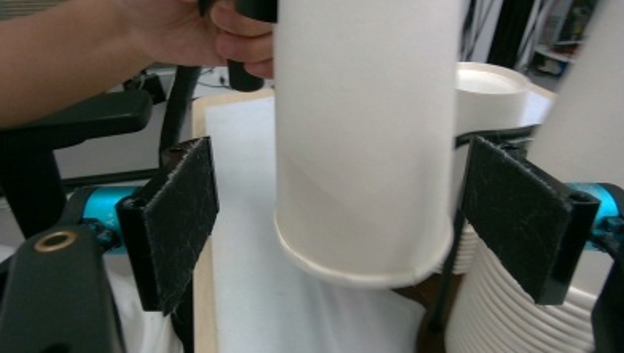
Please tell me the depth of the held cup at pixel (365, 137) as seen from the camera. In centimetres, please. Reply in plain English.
Seen from the camera, the held cup at pixel (365, 137) lies at a depth of 9.2 cm.

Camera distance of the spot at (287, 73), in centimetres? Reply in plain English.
From where the picture was taken, the spot at (287, 73) is about 9.7 cm away.

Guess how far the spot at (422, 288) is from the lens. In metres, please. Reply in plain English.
The estimated depth of the spot at (422, 288) from the camera is 0.235 m.

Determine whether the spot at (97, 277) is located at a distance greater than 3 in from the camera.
no

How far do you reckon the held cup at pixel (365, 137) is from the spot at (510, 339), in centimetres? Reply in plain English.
The distance from the held cup at pixel (365, 137) to the spot at (510, 339) is 12.4 cm.

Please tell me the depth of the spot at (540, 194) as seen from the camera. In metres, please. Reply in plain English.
In this image, the depth of the spot at (540, 194) is roughly 0.076 m.

